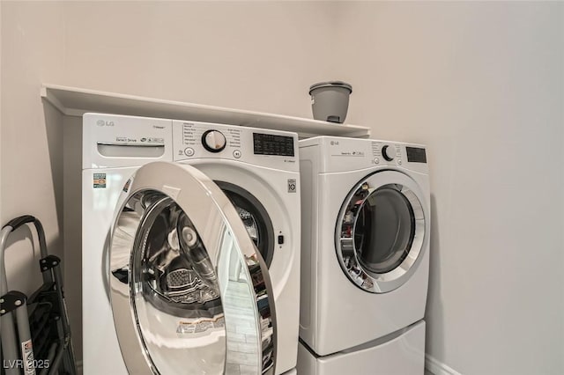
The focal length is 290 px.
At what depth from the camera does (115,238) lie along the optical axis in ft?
2.32

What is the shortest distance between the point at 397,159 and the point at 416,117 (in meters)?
0.41

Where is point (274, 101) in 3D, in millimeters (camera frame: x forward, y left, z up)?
(1776, 47, 535)

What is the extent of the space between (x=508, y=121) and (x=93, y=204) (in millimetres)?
1402

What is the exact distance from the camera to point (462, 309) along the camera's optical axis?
3.96 ft

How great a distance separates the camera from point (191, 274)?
770 mm

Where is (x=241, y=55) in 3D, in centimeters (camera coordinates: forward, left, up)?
(167, 24, 77)

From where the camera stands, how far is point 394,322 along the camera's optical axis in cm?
115

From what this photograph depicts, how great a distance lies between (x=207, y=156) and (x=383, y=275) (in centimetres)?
82

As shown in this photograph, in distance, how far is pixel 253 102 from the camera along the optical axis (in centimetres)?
171

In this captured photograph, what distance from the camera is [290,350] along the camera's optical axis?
3.18 feet

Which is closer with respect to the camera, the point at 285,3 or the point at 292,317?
the point at 292,317

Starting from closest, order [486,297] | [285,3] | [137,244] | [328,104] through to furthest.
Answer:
[137,244] → [486,297] → [328,104] → [285,3]

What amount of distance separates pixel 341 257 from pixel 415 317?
0.51 meters

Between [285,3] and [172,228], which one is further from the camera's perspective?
[285,3]

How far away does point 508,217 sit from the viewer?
1066 mm

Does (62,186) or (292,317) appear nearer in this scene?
(292,317)

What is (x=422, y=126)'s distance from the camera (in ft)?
4.52

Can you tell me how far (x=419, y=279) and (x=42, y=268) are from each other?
1341 mm

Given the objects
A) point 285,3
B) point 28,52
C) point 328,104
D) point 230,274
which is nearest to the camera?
point 230,274

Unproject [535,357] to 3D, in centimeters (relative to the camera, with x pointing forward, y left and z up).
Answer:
(100, -89, -60)

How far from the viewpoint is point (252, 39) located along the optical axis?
171cm

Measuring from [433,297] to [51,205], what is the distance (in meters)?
1.65
